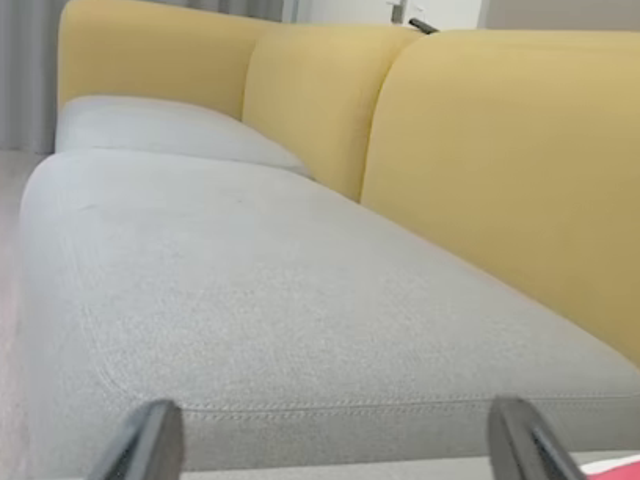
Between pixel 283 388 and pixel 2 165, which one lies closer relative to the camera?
pixel 283 388

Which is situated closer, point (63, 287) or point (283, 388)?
point (283, 388)

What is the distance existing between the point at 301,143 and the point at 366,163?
419 millimetres

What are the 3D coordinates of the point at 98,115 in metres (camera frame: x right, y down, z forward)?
(-0.588, -0.324, 2.128)

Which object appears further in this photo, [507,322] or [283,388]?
[507,322]

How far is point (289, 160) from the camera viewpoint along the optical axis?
191.2cm

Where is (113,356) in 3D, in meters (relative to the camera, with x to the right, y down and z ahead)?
(-0.163, 0.094, 0.605)

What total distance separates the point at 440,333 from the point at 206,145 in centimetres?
128.6

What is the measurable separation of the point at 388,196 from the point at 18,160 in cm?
205.7

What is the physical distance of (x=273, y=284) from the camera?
2.434 feet

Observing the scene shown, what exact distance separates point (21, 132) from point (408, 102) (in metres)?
2.43

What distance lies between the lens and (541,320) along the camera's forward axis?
0.80 metres

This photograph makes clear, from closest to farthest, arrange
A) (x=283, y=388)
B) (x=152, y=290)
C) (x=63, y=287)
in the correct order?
(x=283, y=388), (x=152, y=290), (x=63, y=287)

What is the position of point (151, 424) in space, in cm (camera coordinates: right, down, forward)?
(-2.1, 2.3, 9.4)

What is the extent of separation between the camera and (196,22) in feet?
9.04

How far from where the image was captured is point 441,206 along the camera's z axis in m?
1.32

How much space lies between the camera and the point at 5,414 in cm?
113.2

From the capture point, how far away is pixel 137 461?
0.281ft

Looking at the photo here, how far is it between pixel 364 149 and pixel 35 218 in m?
0.80

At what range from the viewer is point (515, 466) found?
0.09m

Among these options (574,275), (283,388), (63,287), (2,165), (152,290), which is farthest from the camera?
(2,165)

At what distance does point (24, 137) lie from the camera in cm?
344.5

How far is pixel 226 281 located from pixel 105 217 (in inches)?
11.49
